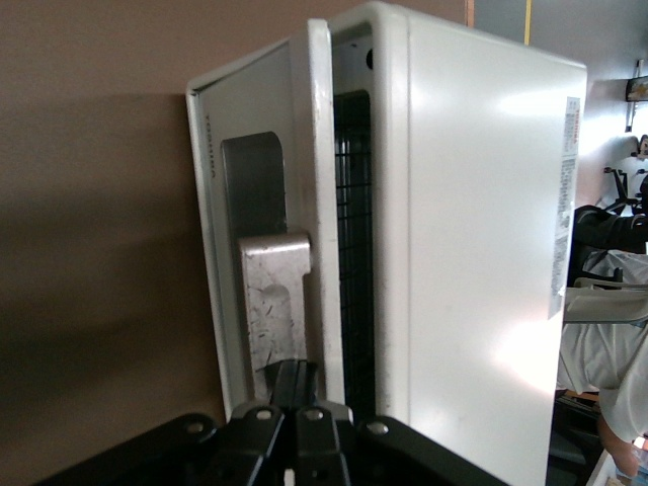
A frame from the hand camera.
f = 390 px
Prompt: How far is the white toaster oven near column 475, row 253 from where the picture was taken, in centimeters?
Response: Approx. 19.5 centimeters.

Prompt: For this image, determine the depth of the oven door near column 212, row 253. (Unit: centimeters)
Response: Approx. 28.3 centimeters.

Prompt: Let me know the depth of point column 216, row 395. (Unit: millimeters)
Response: Approx. 343 millimeters.

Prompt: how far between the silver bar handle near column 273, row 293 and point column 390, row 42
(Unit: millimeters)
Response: Approx. 99 millimeters.

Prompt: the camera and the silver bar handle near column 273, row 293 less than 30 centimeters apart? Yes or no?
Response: Yes.

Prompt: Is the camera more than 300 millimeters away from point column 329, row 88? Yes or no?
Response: No.

